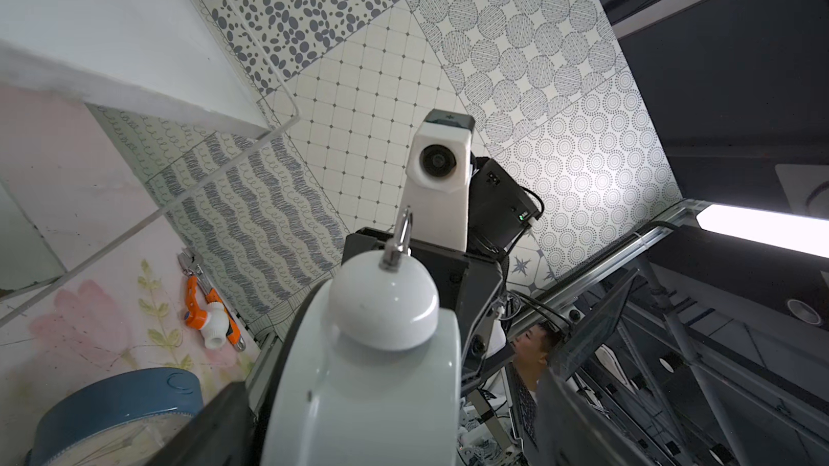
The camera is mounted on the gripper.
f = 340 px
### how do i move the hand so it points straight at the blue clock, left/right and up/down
Left by 22.9 cm and down by 18.3 cm.

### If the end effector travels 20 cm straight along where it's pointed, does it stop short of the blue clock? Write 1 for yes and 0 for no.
0

